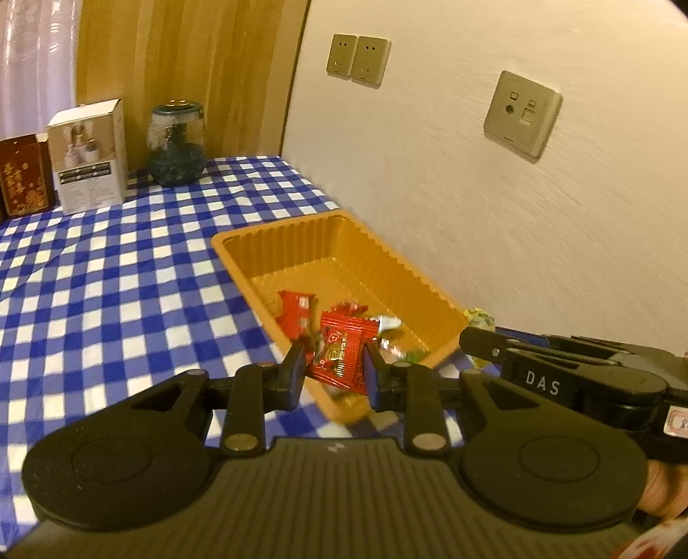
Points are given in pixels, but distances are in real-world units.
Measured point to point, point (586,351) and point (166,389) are 0.220 metres apart.
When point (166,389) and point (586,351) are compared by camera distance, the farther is point (586,351).
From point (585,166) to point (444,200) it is 0.209 metres.
